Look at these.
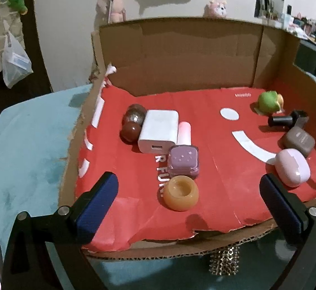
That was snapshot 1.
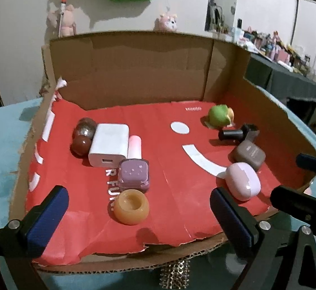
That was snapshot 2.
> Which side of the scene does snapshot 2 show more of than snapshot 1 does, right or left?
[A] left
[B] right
B
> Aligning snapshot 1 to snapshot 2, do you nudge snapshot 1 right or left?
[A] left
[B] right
A
